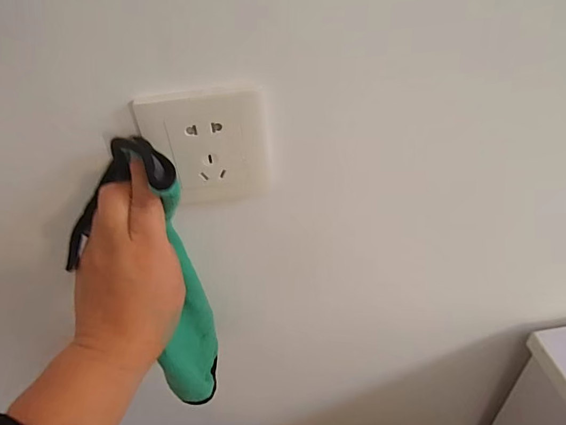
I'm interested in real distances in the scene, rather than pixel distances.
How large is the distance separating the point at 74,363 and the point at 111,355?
0.023 metres

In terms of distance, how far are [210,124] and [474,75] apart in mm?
492

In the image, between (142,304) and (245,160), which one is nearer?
(142,304)

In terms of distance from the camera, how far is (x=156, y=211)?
10.65 inches

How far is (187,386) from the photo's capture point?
361 millimetres

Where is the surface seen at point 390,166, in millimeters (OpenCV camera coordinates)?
(181, -80, 703)

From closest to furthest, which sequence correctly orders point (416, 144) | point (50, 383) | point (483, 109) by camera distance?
point (50, 383) → point (483, 109) → point (416, 144)

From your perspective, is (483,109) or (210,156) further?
(483,109)

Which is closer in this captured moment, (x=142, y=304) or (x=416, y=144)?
(x=142, y=304)

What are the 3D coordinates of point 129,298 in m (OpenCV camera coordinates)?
(-0.097, 0.053, 0.255)

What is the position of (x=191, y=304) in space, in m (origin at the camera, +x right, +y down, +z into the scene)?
(-0.080, 0.079, 0.354)

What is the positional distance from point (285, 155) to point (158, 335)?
502mm

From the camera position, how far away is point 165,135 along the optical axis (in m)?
0.275

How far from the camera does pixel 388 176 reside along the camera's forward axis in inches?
27.77

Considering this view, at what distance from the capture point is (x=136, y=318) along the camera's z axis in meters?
0.255

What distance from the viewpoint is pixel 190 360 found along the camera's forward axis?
1.196ft

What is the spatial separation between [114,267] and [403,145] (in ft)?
1.801

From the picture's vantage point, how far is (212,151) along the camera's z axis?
0.946 ft

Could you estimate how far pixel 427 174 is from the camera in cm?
67.9

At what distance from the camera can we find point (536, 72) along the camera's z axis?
56.7 cm

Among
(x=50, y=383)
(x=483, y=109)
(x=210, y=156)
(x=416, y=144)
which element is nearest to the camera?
(x=50, y=383)

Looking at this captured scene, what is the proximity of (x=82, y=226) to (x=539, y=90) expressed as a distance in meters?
0.599

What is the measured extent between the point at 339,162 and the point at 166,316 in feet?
1.675
